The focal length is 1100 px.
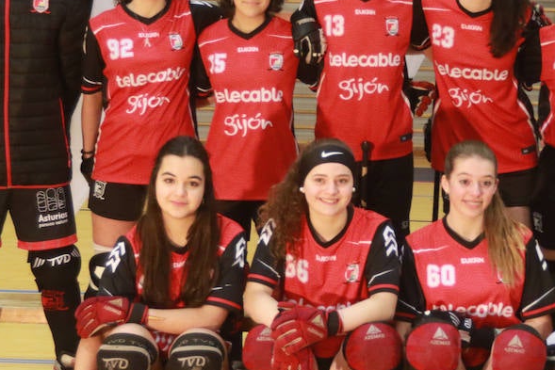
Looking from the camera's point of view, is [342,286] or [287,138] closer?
[342,286]

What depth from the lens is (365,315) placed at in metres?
2.86

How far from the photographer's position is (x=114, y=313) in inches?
113

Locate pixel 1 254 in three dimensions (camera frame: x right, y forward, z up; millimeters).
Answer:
(-1495, 6155, -377)

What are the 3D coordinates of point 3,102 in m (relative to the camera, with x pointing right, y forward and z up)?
(-0.84, 3.48, 0.26)

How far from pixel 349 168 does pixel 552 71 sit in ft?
2.90

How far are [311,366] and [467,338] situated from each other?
17.1 inches

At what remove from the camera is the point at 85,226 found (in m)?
7.09

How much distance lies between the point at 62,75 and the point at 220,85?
524 mm

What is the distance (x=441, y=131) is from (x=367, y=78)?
1.04 ft

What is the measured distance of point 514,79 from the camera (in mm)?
3477

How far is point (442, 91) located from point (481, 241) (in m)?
0.72

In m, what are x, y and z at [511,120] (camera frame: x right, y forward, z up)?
(0.74, 3.45, 0.21)

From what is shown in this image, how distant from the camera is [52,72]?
3.54 m

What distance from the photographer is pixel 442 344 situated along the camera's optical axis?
2732 mm

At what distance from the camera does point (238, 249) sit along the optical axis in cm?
306

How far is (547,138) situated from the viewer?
351cm

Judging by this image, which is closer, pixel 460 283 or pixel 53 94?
pixel 460 283

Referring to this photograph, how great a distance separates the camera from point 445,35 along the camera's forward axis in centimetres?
345

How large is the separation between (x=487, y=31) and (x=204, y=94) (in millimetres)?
944
